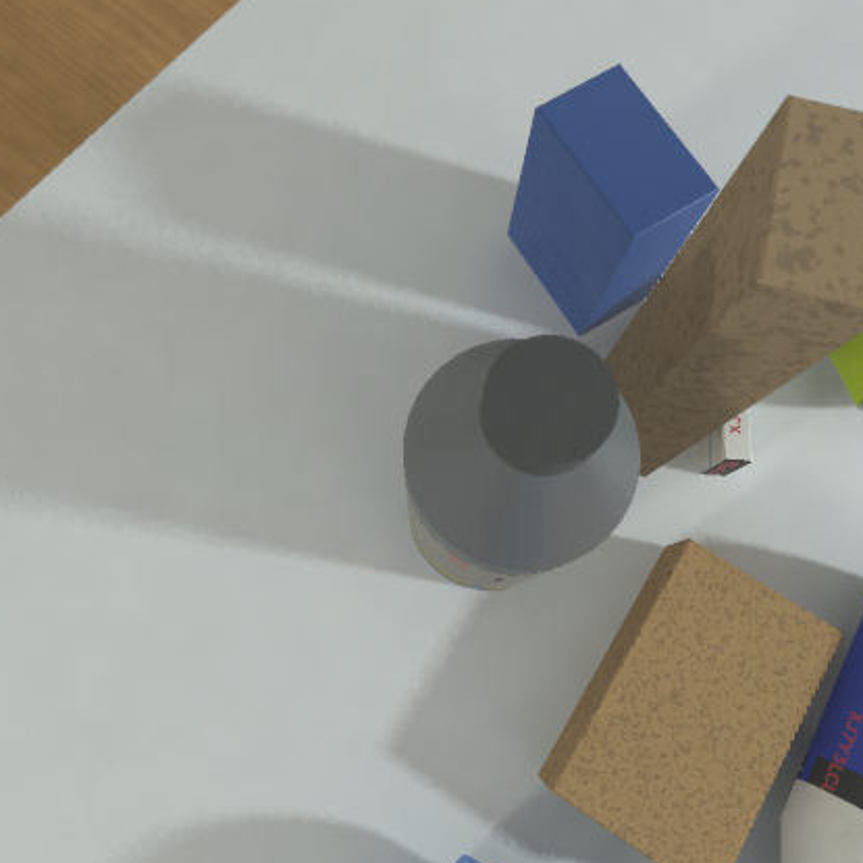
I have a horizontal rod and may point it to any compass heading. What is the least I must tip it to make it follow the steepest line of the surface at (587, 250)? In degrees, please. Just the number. 90
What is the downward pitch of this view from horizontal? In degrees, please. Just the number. 76
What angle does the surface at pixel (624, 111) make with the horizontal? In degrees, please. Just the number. 0
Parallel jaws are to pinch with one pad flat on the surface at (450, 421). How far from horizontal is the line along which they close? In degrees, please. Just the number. 31
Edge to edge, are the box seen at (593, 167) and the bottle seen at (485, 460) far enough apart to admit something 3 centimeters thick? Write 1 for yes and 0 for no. 1
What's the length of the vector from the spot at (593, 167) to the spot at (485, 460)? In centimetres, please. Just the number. 13
